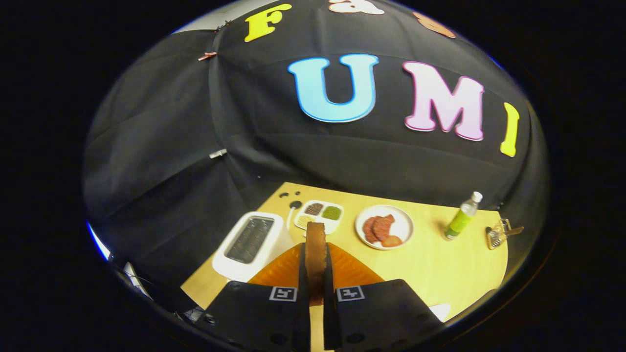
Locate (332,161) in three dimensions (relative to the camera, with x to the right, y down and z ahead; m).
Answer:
(0.065, -0.104, 0.678)

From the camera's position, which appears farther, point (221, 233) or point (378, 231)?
point (221, 233)

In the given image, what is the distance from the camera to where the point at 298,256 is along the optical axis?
0.380ft

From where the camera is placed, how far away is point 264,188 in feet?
3.17

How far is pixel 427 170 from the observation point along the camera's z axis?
0.52 m

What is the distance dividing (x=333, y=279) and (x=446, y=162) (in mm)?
643

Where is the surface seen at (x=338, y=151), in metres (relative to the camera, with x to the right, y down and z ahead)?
(0.084, -0.145, 0.639)

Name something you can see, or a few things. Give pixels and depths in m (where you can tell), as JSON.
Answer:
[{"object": "light wooden table", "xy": [440, 267]}, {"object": "white toaster", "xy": [249, 244], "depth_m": 0.306}, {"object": "green bottle", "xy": [462, 217]}, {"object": "white divided tray", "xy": [319, 215], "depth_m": 0.565}, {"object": "white plate", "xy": [385, 227], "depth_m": 0.469}, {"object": "orange mat", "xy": [281, 269], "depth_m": 0.095}]

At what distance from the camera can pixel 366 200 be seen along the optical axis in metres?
0.64

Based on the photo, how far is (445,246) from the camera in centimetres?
36.4

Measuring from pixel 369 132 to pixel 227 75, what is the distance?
82.3cm

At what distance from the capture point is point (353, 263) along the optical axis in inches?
4.06

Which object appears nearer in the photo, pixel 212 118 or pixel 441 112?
pixel 441 112

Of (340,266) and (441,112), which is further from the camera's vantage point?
(441,112)

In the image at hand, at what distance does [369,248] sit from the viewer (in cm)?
43.6

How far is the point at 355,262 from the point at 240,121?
0.89 m

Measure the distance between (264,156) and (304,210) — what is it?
433 mm

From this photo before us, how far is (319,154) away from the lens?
0.69 meters
